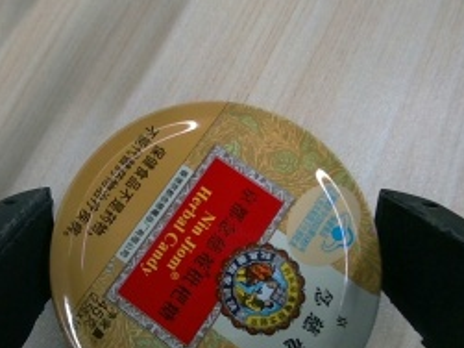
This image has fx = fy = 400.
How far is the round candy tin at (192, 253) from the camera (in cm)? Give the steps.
Physical span ≈ 6.4 cm
Edge pixels: (52, 253), (378, 253)
Apparent span = 378 - 52 = 326 px
Depth = focal length × physical span / apparent span = 400 × 6.4 / 326 = 7.9 cm
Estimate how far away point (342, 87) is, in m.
0.12
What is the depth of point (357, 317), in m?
0.08
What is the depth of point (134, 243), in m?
0.09
